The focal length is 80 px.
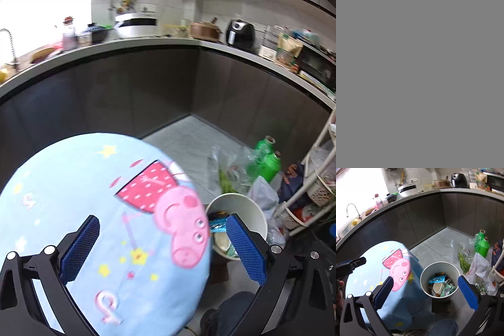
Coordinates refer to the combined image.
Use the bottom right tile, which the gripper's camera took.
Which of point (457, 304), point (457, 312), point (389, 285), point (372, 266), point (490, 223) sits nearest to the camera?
point (389, 285)

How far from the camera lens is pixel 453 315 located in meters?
0.517

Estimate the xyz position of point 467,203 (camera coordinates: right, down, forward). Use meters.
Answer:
(0.637, -0.681, 0.796)

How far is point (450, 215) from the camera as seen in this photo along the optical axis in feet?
4.021

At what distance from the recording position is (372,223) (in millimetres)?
806

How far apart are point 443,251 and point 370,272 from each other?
96.0 cm

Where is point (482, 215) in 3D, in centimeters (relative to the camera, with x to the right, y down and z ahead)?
(79.0, -49.3, 71.5)

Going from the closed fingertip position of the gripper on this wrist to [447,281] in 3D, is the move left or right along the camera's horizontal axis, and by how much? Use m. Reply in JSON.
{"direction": "right", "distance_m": 0.152}

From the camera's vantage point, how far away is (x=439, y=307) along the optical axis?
1.454ft

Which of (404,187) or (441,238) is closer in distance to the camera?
(404,187)

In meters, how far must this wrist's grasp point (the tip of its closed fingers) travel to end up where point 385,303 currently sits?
0.234

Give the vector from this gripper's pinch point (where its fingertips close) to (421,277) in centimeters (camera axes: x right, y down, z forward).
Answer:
(-0.3, 9.1, 26.2)

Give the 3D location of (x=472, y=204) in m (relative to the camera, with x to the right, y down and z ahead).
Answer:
(0.677, -0.641, 0.747)

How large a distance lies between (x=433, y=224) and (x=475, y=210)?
750mm

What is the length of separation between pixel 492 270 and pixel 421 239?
1147mm

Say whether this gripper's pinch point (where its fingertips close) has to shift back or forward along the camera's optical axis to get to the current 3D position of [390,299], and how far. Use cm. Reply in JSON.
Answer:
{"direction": "forward", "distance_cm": 11.5}

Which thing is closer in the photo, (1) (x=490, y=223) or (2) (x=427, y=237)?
(1) (x=490, y=223)

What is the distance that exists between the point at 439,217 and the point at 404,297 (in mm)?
1393

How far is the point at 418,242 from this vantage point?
1345 mm

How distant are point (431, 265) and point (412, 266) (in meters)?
0.111

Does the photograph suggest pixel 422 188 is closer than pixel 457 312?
No

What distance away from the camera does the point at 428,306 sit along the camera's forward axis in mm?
663

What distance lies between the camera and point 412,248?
1341 mm

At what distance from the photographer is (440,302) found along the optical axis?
0.460 m

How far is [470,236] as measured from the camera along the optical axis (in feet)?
3.662

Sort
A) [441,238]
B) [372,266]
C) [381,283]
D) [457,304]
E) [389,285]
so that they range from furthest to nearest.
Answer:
1. [441,238]
2. [457,304]
3. [372,266]
4. [381,283]
5. [389,285]

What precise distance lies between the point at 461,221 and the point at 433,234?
56.9cm
